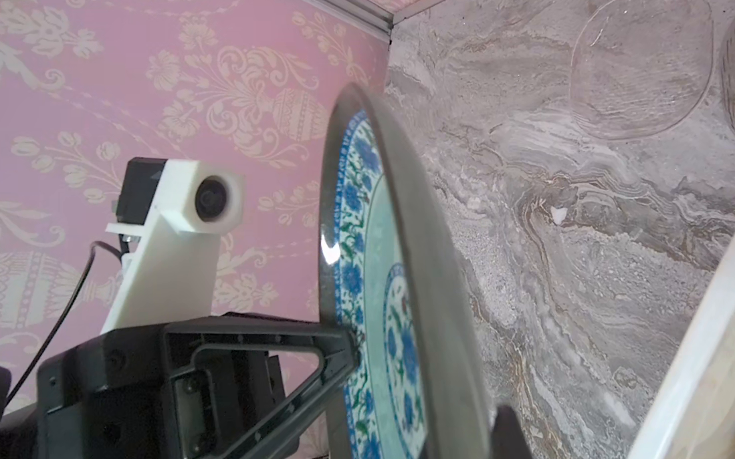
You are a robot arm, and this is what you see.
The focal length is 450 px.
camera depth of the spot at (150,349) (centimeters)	20.8
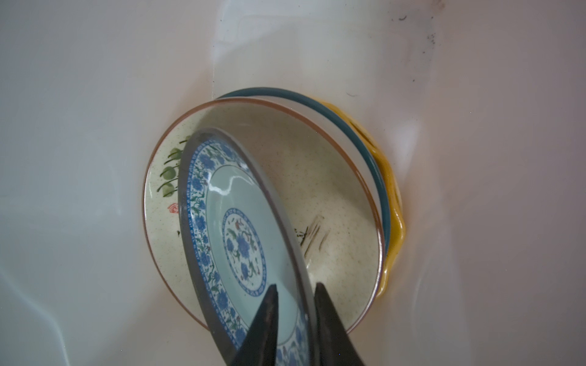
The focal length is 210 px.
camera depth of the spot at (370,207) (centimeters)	11.6
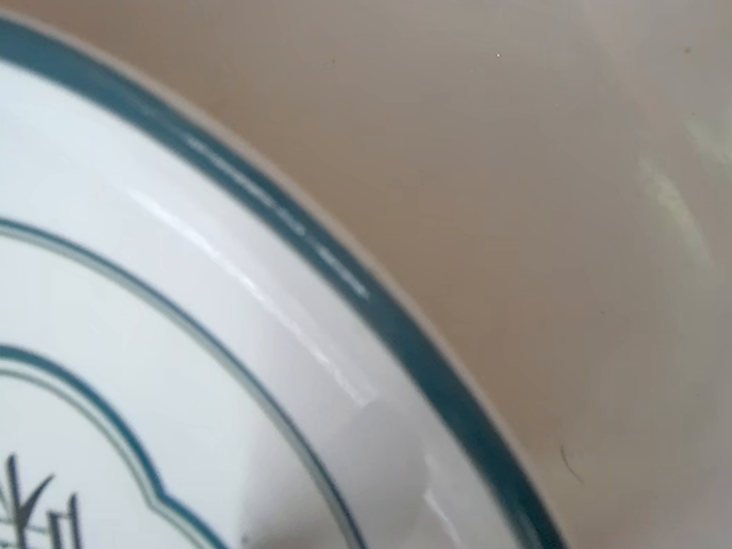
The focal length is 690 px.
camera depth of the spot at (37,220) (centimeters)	9.7
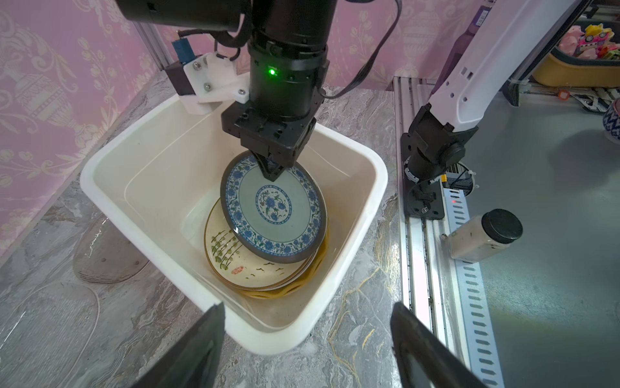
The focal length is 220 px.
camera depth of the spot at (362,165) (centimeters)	27.4
